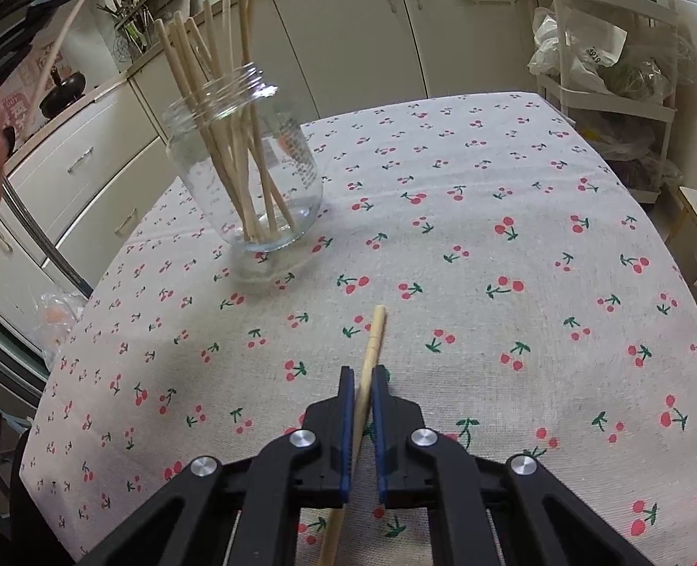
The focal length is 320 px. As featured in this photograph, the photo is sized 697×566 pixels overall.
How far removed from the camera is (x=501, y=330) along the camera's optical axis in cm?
12.5

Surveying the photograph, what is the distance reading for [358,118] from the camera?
33.7 cm

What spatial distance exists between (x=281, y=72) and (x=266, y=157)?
3.150 feet

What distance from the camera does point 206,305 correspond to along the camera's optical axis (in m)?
0.198

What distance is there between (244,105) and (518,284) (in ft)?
0.552

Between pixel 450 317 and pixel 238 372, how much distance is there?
110mm

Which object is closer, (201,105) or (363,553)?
(363,553)

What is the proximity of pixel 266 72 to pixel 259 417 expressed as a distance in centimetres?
110.2

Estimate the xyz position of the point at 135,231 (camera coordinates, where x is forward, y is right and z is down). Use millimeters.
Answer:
(338, -275, -69)

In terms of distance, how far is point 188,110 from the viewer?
0.445 ft

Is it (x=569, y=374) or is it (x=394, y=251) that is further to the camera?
(x=394, y=251)

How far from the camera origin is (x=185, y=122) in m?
0.139

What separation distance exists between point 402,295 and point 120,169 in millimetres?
1354

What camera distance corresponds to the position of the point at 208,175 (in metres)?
0.165

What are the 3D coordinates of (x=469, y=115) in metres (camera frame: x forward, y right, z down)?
(0.269, 0.118, -0.169)

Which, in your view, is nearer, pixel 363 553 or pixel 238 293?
pixel 363 553

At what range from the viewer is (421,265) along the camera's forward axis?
16.4cm

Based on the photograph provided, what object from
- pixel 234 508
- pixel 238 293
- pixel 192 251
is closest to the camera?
pixel 234 508

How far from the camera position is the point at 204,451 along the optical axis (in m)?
0.127

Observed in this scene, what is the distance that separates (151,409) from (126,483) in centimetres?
5.2

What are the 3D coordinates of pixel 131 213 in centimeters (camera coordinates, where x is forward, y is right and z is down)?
(105.6, -89.1, -29.7)

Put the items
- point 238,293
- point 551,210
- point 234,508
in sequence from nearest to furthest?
point 234,508, point 551,210, point 238,293

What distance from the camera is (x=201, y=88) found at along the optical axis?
132mm
